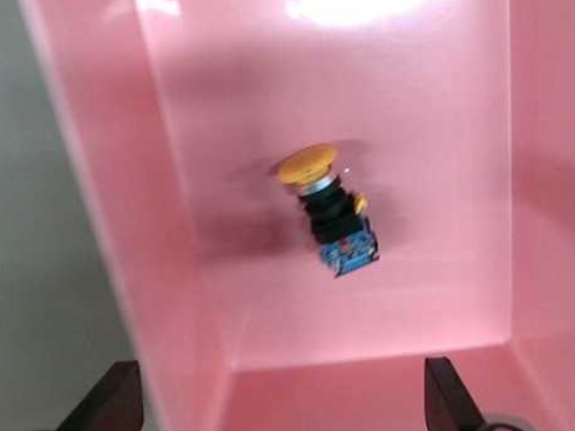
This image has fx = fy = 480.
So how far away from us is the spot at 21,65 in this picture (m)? roughly 0.31 meters
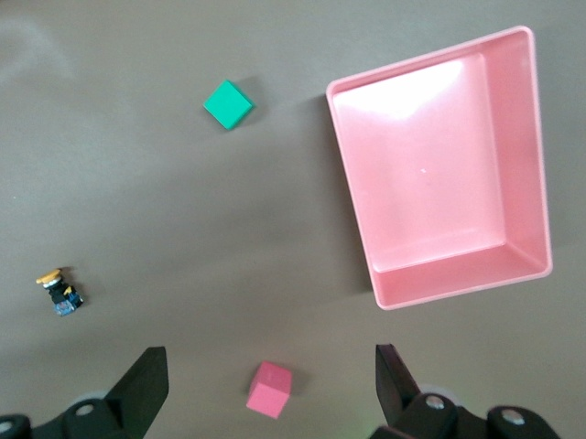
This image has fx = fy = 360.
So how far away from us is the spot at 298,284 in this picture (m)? roughly 0.62 meters
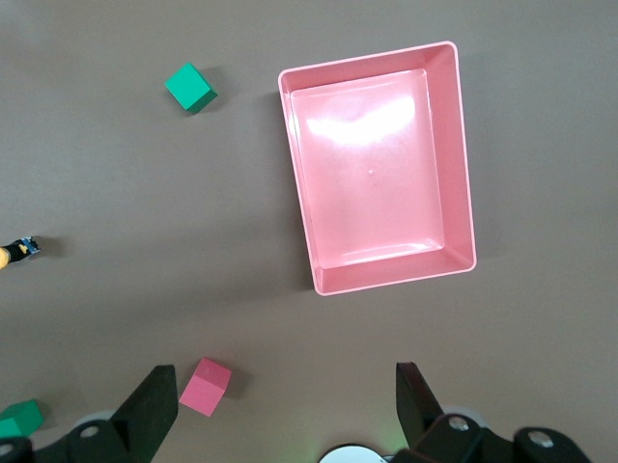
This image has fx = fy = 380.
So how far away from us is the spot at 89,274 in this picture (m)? roughly 0.65 meters
